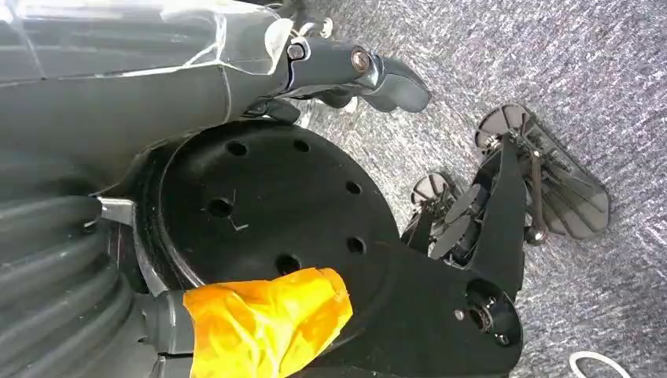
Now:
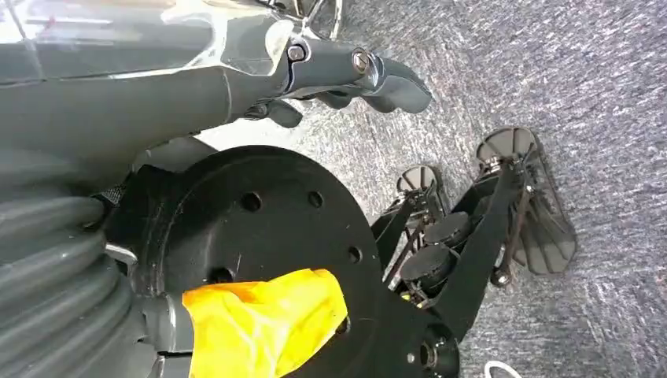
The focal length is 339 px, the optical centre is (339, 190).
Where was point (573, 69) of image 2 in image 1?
[534, 37]
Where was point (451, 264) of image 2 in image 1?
[478, 229]
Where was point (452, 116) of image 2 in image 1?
[441, 119]
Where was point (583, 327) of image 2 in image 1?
[655, 280]
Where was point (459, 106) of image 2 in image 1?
[445, 108]
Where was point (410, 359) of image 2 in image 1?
[459, 316]
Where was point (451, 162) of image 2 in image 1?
[455, 161]
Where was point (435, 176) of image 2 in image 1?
[445, 180]
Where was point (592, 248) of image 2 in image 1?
[626, 193]
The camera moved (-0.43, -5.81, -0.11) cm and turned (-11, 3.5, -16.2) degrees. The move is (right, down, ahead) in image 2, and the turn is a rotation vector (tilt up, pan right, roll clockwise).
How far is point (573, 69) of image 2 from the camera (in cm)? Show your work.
Same point in image 1: (534, 37)
Lens distortion: small
Corrected for the turn = (534, 37) rotated by (11, -3.5, 16.2) degrees = (570, 24)
Parallax in y = 24 − 69 = -45 px
Pixels from centre = 24 − 190 = -166 px
Depth = (focal length × move down − pixels from centre × move ahead) ÷ parallax = (339 × (-5.81) − (-166) × (-0.11)) ÷ (-45) = (-1969.59 − 18.26) ÷ (-45) = -1987.85 ÷ (-45) = 44.2 cm
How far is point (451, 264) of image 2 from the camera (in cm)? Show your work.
Same point in image 1: (478, 229)
Lens distortion: small
Corrected for the turn = (478, 229) rotated by (11, -3.5, 16.2) degrees = (446, 198)
Parallax in y = 198 − 264 = -66 px
Pixels from centre = 198 − 190 = 8 px
Depth = (focal length × move down − pixels from centre × move ahead) ÷ parallax = (339 × (-5.81) − 8 × (-0.11)) ÷ (-66) = (-1969.59 − (-0.88)) ÷ (-66) = -1968.71 ÷ (-66) = 29.8 cm
